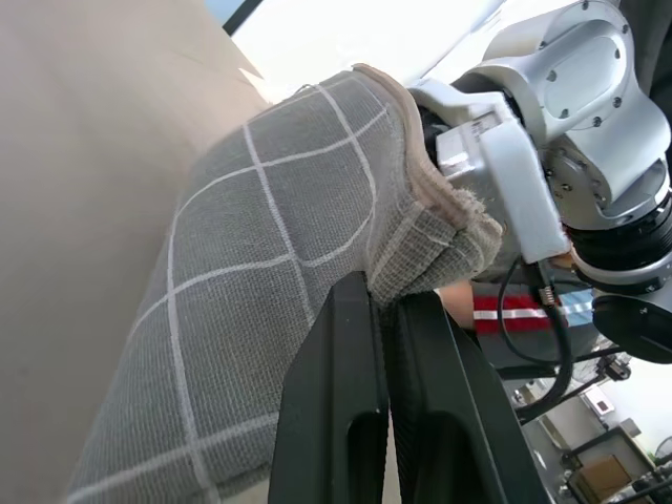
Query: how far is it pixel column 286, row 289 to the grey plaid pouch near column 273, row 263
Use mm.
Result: 10
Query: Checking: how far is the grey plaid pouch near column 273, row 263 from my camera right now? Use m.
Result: 0.116
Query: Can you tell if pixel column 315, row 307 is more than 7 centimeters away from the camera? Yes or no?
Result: yes
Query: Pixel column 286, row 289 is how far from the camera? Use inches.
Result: 4.4
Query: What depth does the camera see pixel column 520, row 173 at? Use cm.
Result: 10.4
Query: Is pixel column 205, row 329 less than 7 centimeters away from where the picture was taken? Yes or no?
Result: no
